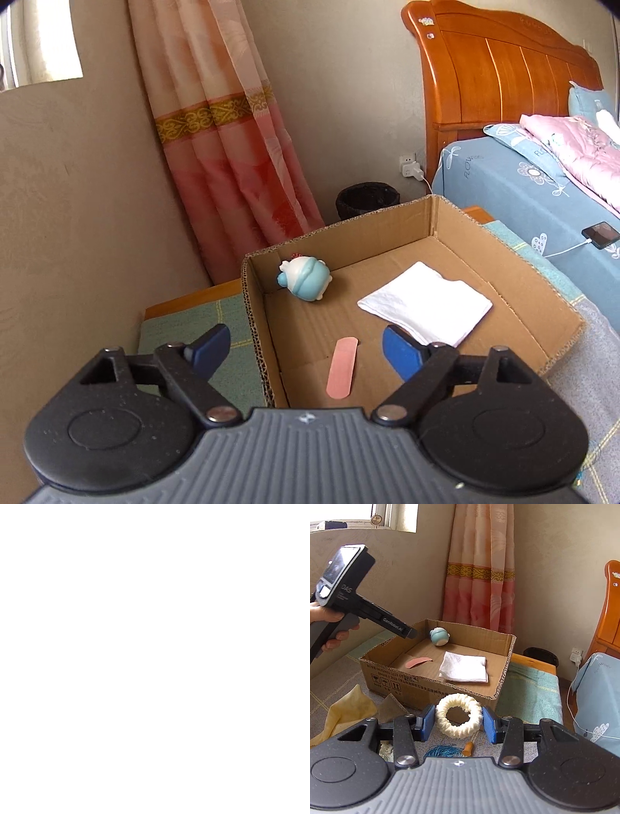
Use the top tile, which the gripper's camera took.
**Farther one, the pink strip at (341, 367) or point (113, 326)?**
Point (113, 326).

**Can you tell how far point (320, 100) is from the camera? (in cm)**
Approximately 97.6 centimeters.

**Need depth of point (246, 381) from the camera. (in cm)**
Approximately 26.9 centimeters.

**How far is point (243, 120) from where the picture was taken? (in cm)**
Approximately 61.7 centimeters.

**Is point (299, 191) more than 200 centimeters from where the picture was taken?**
No.

